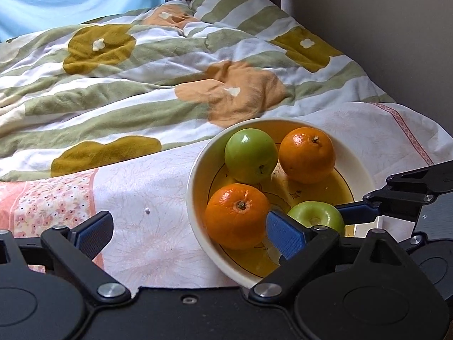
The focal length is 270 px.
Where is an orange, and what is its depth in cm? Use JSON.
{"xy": [236, 212], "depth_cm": 20.6}
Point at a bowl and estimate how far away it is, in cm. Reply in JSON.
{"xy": [348, 182], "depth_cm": 25.7}
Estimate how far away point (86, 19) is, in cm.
116.4
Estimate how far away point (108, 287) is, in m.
0.062
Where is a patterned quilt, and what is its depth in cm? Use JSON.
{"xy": [100, 92], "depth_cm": 67.1}
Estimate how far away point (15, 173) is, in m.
0.537
